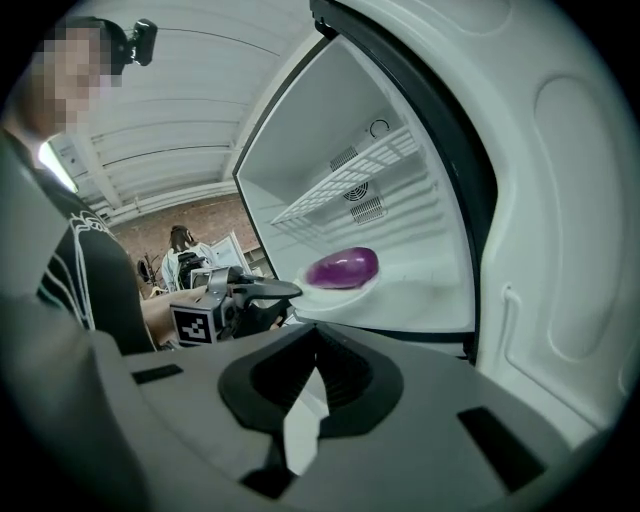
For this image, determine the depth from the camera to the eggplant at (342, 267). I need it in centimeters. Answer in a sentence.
The estimated depth of the eggplant at (342, 267) from the camera is 17.8cm.
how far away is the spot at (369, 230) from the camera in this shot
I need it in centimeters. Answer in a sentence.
The distance from the camera to the spot at (369, 230) is 40.0cm.
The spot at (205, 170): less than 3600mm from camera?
yes
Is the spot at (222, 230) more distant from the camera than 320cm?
no
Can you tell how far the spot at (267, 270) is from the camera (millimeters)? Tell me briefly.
The spot at (267, 270) lies at roughly 2971mm from the camera.
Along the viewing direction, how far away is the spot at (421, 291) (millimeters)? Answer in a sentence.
From where the picture was taken, the spot at (421, 291) is about 240mm away.
